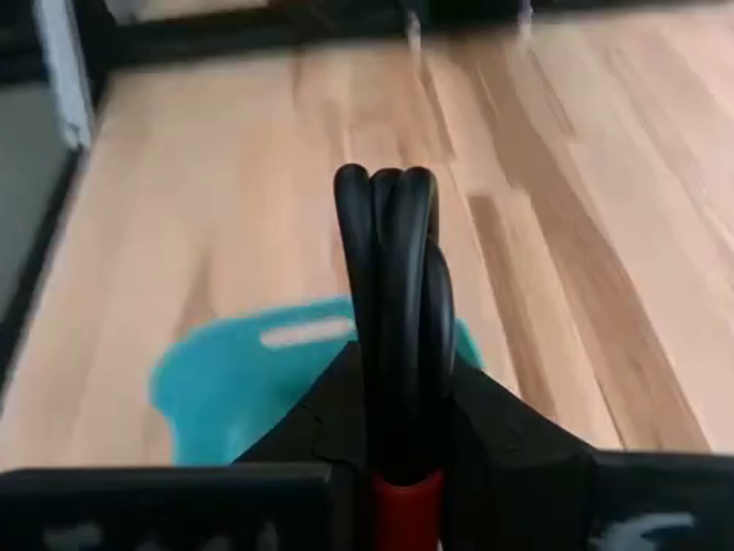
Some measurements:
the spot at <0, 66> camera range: 19.0 in
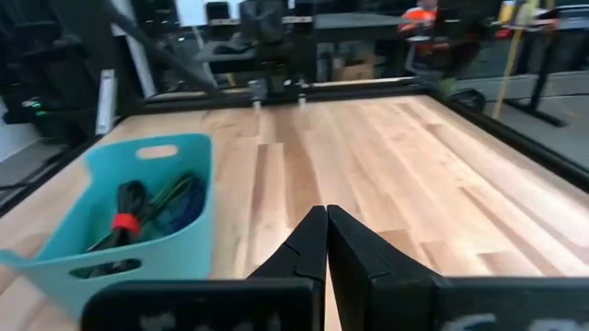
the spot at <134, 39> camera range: 24.6 in
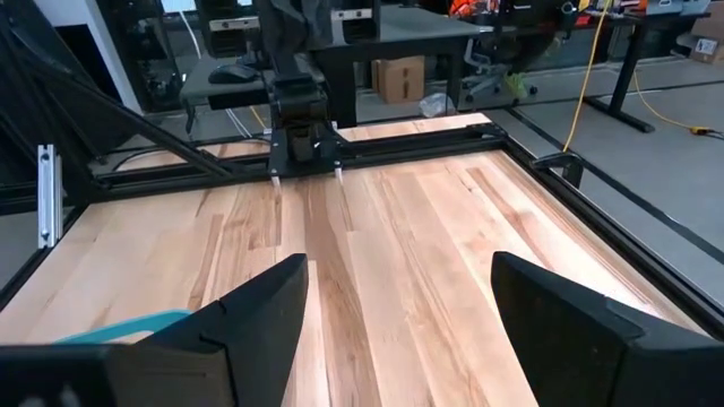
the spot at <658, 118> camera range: 109.2 in
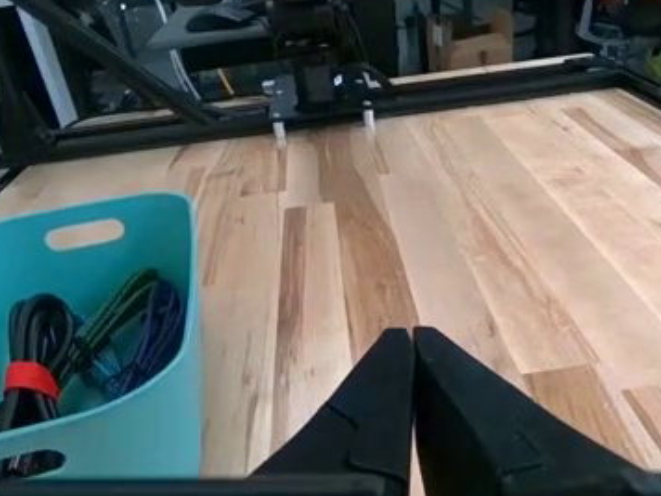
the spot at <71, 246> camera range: 15.5 in
